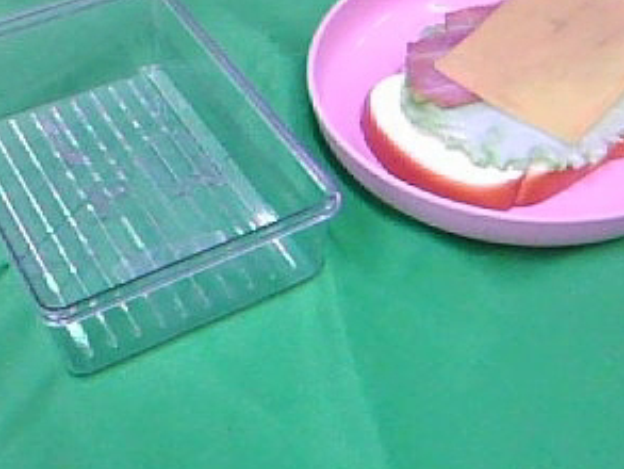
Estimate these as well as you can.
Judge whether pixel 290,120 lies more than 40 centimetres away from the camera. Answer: Yes
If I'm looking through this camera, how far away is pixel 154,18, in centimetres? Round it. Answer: Pixel 154,18 sits about 55 centimetres away.
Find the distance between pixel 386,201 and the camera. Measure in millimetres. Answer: About 488 millimetres from the camera.
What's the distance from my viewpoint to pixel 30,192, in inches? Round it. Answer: Roughly 20 inches from the viewpoint.
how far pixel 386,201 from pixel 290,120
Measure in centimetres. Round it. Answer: roughly 8 centimetres
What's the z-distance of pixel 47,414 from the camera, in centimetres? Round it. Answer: That's 42 centimetres.
